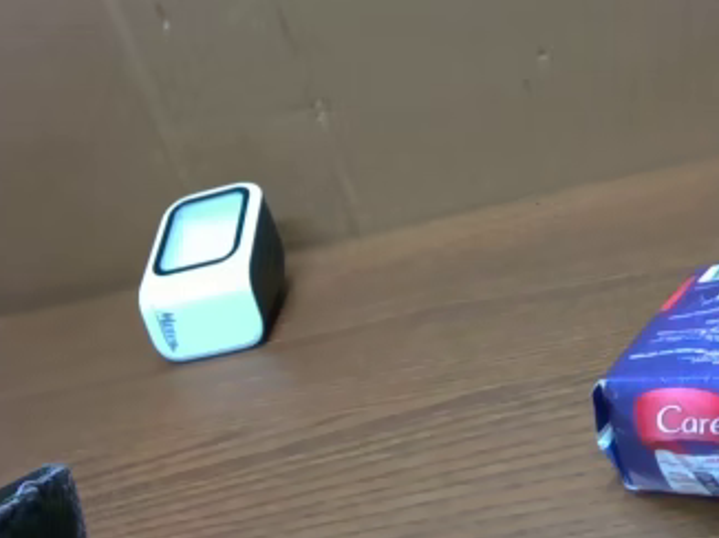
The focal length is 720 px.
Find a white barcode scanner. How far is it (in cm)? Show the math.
Pixel: (212, 283)
Endpoints: (140, 287), (282, 257)
Span in pixels = sqrt((282 - 140)**2 + (287 - 257)**2) = 145 px
Actual span ~ 11.0 cm
Distance from the camera = focal length * actual span / span in pixels = 720 * 11.0 / 145 = 54.6 cm
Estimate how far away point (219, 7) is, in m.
0.592
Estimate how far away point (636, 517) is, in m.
0.303
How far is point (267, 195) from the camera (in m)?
0.663
